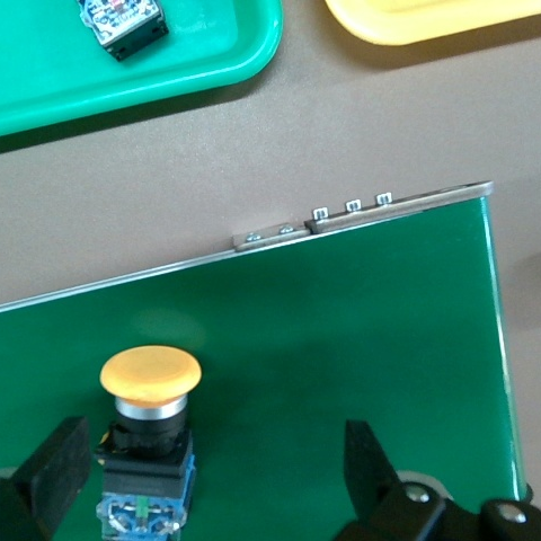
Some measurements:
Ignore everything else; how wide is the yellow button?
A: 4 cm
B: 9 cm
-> A
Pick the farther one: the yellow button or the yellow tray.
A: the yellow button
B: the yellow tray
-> B
